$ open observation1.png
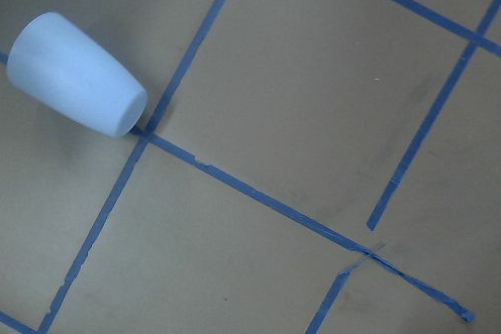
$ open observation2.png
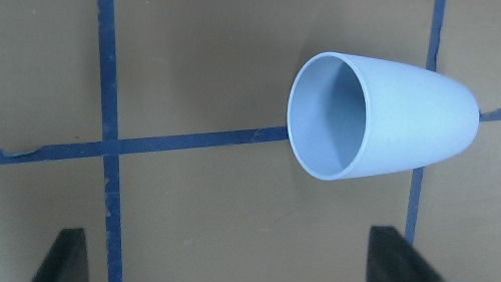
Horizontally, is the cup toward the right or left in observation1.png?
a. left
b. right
a
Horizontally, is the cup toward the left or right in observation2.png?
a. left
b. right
b
